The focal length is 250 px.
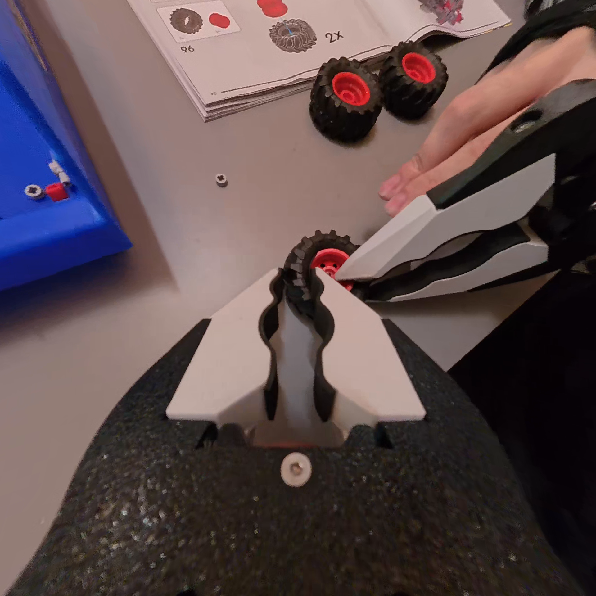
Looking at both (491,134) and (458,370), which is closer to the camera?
(491,134)

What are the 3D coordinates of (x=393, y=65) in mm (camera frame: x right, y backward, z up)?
(77, -203, 188)

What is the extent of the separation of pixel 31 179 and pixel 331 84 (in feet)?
0.679

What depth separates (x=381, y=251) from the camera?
0.131 meters

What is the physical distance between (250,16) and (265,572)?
12.79 inches

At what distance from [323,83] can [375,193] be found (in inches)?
3.40

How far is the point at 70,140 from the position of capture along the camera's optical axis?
0.109 m

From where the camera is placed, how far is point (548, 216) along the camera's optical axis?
12.3 cm

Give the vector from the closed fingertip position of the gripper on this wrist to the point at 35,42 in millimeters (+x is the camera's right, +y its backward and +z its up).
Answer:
(-169, -8, 150)

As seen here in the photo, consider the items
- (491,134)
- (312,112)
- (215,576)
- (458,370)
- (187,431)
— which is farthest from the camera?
(458,370)

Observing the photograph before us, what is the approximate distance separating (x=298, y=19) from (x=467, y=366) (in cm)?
35.2

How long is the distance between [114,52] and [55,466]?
265 mm

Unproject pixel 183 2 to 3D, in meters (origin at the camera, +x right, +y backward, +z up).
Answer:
(-0.091, -0.198, 0.234)

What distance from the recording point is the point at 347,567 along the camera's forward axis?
39mm

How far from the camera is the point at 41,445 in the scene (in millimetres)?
124

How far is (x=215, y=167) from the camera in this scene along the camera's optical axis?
6.96 inches

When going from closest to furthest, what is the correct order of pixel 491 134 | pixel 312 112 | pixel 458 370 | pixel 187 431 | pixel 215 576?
pixel 215 576 → pixel 187 431 → pixel 491 134 → pixel 312 112 → pixel 458 370

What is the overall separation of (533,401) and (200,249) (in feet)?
0.952

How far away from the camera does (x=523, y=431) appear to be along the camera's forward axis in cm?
20.5

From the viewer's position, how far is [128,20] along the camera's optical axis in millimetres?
187

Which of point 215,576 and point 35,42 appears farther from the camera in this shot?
point 35,42

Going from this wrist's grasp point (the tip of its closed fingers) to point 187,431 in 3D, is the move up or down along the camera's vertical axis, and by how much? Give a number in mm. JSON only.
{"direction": "down", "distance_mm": 47}

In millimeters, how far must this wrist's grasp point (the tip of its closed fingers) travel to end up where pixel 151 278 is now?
89

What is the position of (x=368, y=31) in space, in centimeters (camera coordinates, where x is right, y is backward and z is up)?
(6.3, -22.5, 23.9)

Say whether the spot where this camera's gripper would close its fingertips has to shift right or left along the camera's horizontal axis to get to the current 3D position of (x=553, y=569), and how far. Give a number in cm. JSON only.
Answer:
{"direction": "right", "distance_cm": 4.2}

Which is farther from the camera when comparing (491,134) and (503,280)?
(503,280)

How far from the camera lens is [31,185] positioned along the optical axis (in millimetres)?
144
